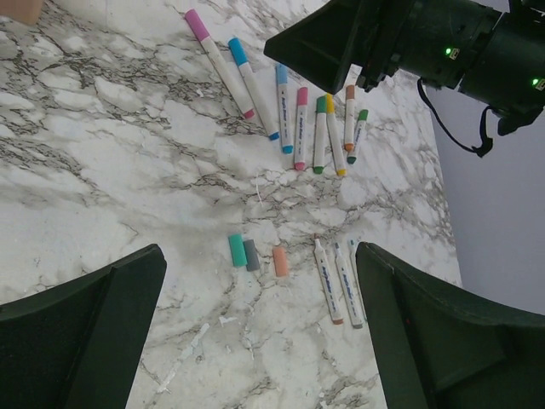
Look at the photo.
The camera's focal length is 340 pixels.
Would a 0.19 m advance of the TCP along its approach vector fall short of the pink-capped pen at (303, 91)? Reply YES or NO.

YES

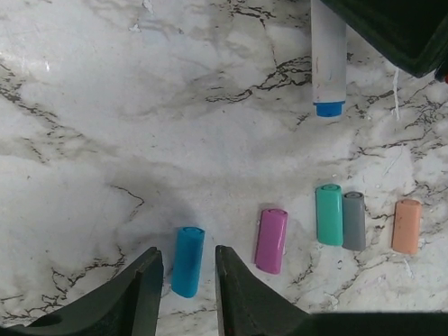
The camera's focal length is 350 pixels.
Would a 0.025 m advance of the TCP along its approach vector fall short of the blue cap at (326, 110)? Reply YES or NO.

YES

